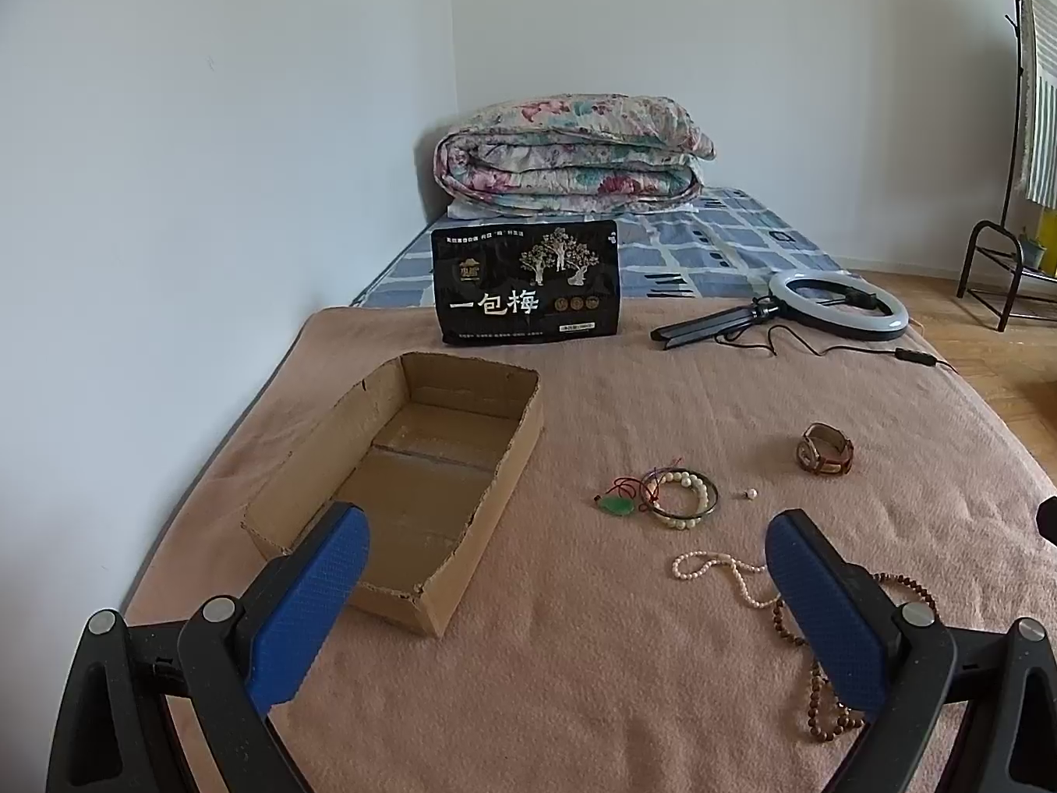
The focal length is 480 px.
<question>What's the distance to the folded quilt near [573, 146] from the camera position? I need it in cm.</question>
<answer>About 114.8 cm from the camera.</answer>
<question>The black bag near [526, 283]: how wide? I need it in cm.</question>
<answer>Approximately 15.4 cm.</answer>
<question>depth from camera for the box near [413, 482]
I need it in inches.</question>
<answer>15.9 in or so.</answer>
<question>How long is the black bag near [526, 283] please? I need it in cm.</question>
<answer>It's about 23.5 cm long.</answer>
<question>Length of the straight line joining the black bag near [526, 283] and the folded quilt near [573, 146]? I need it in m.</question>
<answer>~0.730 m</answer>
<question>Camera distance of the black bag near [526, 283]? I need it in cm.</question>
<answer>Close to 59.4 cm.</answer>
